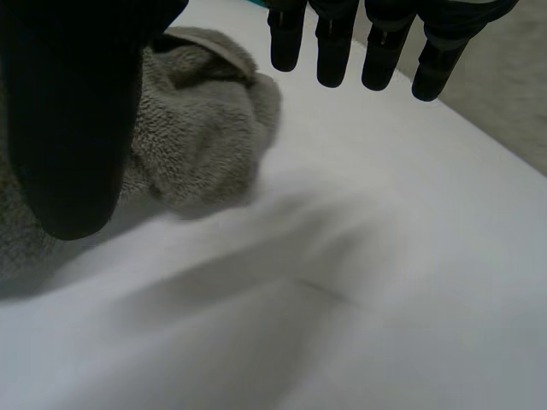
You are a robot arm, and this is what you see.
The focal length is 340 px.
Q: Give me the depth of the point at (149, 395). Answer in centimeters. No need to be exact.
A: 14 centimeters
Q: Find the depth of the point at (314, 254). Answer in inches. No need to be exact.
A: 9 inches
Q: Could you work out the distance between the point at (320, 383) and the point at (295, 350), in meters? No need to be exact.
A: 0.02 meters
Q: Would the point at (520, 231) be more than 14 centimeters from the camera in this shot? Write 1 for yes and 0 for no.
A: 1
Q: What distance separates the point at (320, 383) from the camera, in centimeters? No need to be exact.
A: 17 centimeters
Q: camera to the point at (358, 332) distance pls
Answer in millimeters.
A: 195 millimeters
